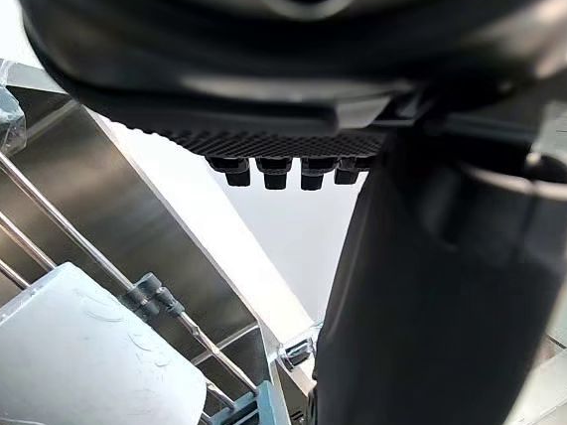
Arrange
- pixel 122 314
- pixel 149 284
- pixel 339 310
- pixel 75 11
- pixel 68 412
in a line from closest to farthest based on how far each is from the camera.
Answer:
pixel 75 11 → pixel 339 310 → pixel 68 412 → pixel 122 314 → pixel 149 284

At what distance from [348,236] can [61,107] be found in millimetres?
359

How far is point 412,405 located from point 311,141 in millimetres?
53

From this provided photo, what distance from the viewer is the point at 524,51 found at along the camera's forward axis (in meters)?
0.040

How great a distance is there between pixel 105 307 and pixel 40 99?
235 millimetres

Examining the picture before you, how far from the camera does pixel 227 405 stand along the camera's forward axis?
1.010 feet

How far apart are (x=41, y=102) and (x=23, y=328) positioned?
0.823 ft

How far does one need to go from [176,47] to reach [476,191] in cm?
4.7

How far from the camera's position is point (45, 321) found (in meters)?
0.137

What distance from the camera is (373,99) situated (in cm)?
4.7

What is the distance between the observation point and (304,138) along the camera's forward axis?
0.063m

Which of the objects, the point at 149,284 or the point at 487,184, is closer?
the point at 487,184

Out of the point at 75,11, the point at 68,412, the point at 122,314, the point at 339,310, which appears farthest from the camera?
the point at 122,314

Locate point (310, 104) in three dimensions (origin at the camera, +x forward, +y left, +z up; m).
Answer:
(0.047, -0.004, 0.017)

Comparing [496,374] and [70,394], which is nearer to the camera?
[496,374]

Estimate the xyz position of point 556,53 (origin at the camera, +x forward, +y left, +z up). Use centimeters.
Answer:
(4.0, -3.6, 2.1)

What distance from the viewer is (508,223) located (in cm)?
4.3

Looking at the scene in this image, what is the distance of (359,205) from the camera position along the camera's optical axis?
2.40 inches

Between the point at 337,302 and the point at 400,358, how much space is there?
1.6cm

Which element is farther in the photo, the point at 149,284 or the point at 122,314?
the point at 149,284

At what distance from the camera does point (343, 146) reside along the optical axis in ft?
0.239

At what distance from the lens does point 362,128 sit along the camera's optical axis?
53 millimetres

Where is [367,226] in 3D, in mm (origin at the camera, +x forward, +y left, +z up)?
(55, -16, -3)
